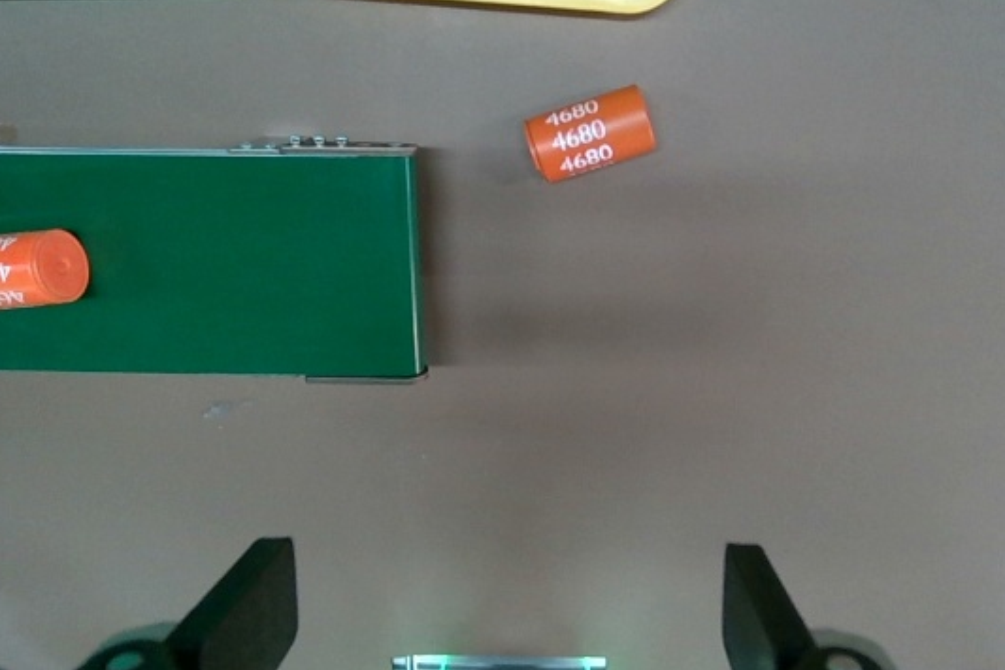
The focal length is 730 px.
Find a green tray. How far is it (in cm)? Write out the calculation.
Position in the image: (261, 259)
Edge pixels: (191, 151), (191, 372)
Apparent size = 372 - 151 = 221 px
True size ≈ 15.0 cm
Distance from the camera = focal length * true size / apparent size = 730 * 15.0 / 221 = 49.5 cm
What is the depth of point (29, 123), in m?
0.510
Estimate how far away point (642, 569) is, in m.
0.641
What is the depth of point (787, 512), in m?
0.621
